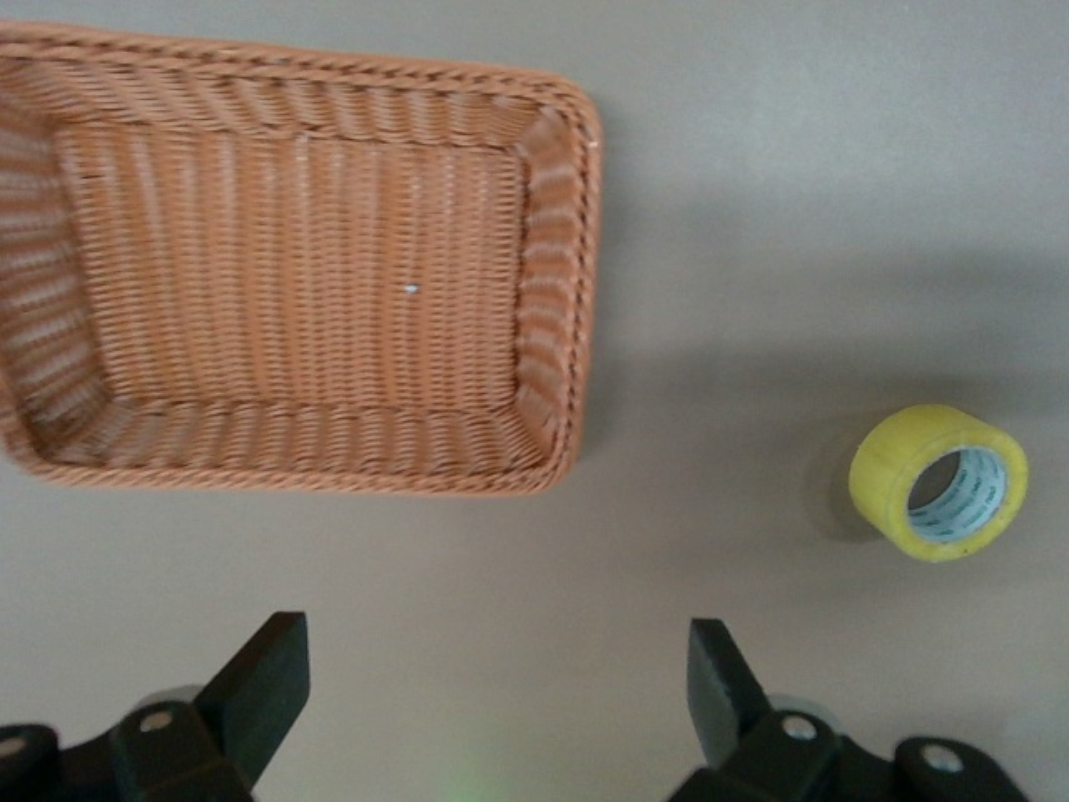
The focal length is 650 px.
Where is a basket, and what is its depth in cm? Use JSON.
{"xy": [568, 299], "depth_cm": 38.0}
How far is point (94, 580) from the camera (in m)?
0.475
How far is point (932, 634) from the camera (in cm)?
57.6
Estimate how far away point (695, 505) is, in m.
0.506
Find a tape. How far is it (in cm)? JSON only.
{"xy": [939, 482], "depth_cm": 52.3}
